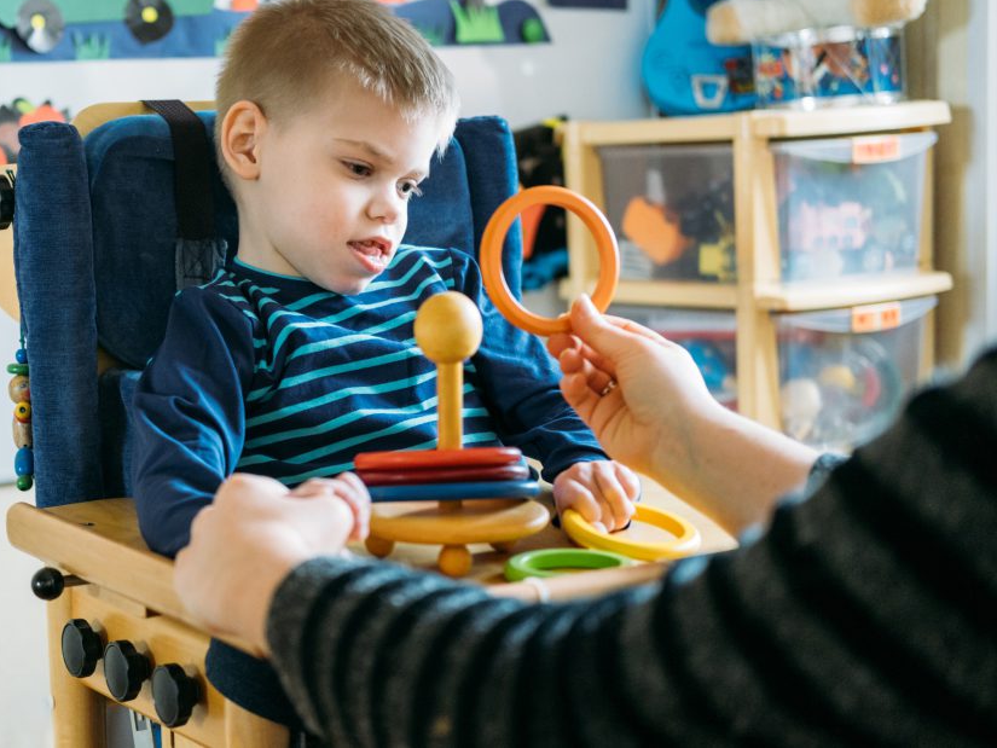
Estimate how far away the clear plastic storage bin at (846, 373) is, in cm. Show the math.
Endpoints: (779, 365), (932, 365)
True size ≈ 28.5 cm
Size in pixels = 932 − 779 = 153 px
Focal length ≈ 1330 px
Distance = focal length × true size / size in pixels = 1330 × 28.5 / 153 = 247.7 cm
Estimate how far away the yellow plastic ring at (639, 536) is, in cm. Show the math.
Endpoints: (564, 532), (699, 532)
True size ≈ 9.5 cm
Size in pixels = 699 − 564 = 135 px
Distance = focal length × true size / size in pixels = 1330 × 9.5 / 135 = 93.6 cm
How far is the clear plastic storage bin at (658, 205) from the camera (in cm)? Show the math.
Endpoints: (602, 207), (734, 207)
True size ≈ 24.9 cm
Size in pixels = 734 − 602 = 132 px
Distance = focal length × true size / size in pixels = 1330 × 24.9 / 132 = 250.9 cm
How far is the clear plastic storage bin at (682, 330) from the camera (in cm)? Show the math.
Endpoints: (612, 304), (738, 404)
True size ≈ 30.2 cm
Size in pixels = √((738 − 612)² + (404 − 304)²) = 161 px
Distance = focal length × true size / size in pixels = 1330 × 30.2 / 161 = 249.5 cm
